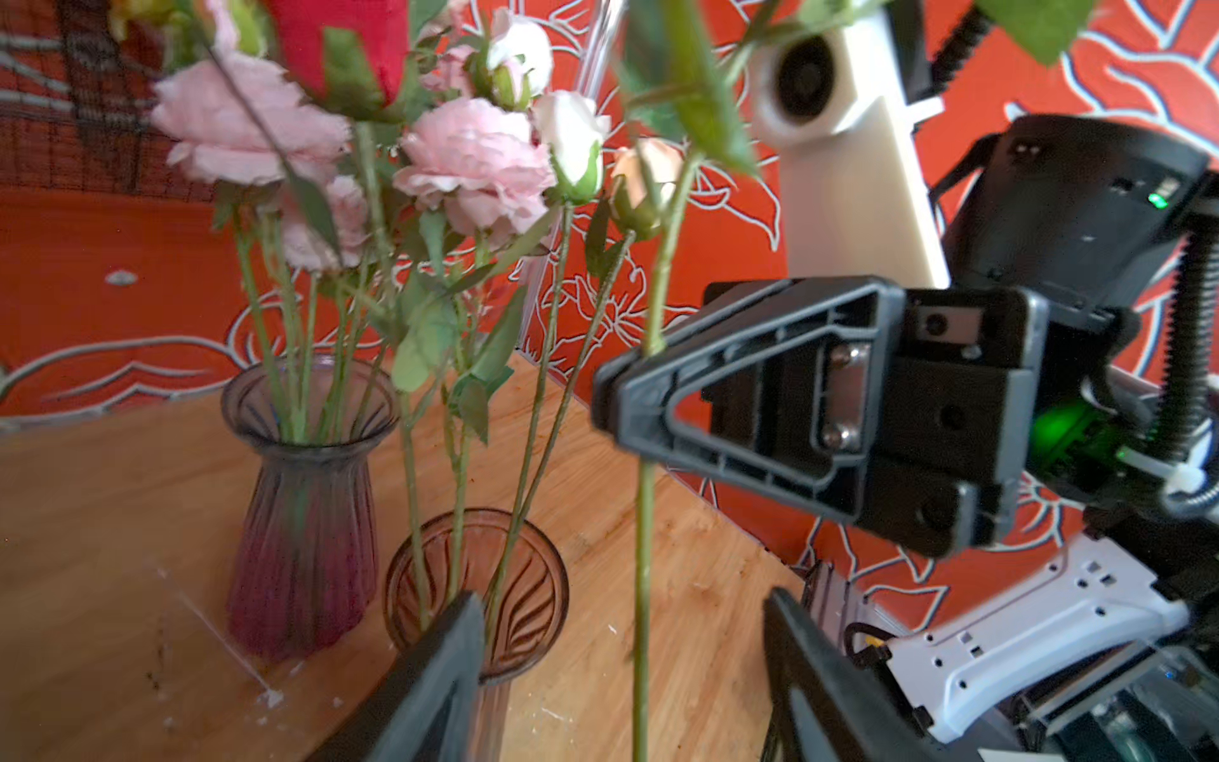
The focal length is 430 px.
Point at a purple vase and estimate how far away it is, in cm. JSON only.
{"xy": [303, 515], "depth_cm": 29.9}
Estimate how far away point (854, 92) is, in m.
0.133
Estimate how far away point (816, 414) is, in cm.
13.0
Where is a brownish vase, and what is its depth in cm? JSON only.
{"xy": [527, 594], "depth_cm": 26.3}
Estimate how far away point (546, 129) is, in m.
0.251
